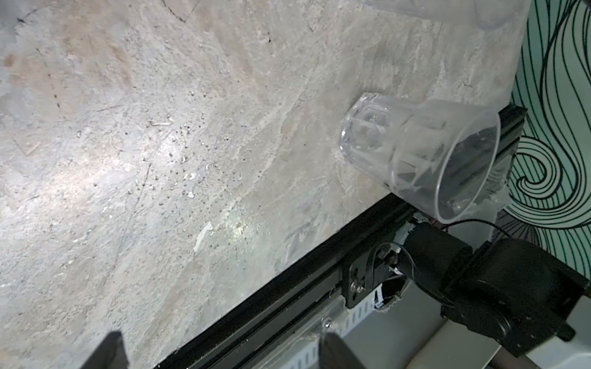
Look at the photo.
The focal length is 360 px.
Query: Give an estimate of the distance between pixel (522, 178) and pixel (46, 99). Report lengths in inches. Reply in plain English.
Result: Pixel (46, 99) lies at a distance from pixel (522, 178) of about 28 inches.
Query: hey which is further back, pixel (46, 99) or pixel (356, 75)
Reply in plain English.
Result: Between pixel (46, 99) and pixel (356, 75), the greater distance from the camera belongs to pixel (356, 75).
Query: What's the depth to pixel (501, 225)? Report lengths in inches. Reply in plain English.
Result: The scene depth at pixel (501, 225) is 29 inches.
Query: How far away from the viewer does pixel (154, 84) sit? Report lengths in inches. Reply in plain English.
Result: Pixel (154, 84) is at a depth of 7 inches.
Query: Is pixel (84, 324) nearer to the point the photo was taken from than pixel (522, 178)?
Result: Yep
